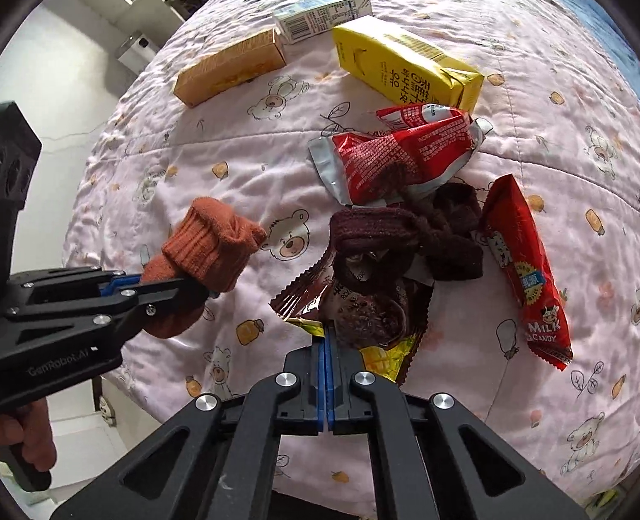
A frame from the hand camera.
Give me the direct distance from the spot at pixel (321, 304) to the yellow drink carton located at (407, 78). (Unit: millimetres)
Answer: 154 mm.
Give me the direct distance from the dark maroon sock located at (403, 235) to the spot at pixel (229, 122). (Unit: millimetres)
Answer: 202 mm.
Give me the direct distance from the orange box located at (229, 70) to the crumpled red bag located at (403, 161). (Unit: millimetres)
Answer: 212 mm.
Give me the direct distance from the spot at pixel (380, 391) to the red milk candy wrapper located at (523, 269). (Unit: millimetres)
Answer: 92 mm.
Give me the direct distance from the spot at pixel (295, 207) to the spot at pixel (483, 76). (Unit: millimetres)
Answer: 160 mm.
